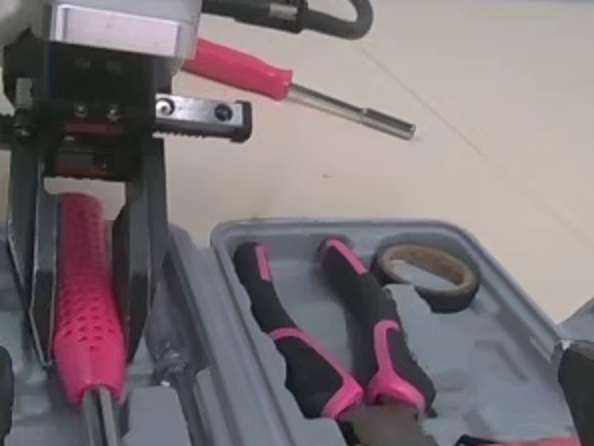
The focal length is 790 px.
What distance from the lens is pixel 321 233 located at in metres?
0.351

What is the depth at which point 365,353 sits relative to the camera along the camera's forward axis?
0.288 m

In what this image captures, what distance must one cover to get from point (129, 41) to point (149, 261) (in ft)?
0.243

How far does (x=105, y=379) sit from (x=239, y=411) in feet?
0.140

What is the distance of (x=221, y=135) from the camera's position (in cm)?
27.3

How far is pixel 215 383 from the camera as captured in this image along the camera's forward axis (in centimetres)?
25.3

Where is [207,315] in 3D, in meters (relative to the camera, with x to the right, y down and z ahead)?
(-0.033, 0.033, 0.279)

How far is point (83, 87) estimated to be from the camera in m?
0.235

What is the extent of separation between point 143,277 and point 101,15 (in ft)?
0.278

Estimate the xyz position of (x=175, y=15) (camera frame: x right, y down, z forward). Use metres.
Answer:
(-0.033, -0.055, 0.211)

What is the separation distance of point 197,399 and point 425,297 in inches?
4.88

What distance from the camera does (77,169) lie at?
0.855 feet

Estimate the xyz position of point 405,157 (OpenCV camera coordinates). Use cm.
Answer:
(6.5, -4.0, 49.6)

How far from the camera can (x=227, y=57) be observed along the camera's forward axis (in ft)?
1.778

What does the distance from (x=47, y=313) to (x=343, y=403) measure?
0.330 ft

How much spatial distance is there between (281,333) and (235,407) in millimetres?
42

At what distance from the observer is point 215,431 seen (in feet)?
0.771

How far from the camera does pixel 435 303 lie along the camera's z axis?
1.099 ft
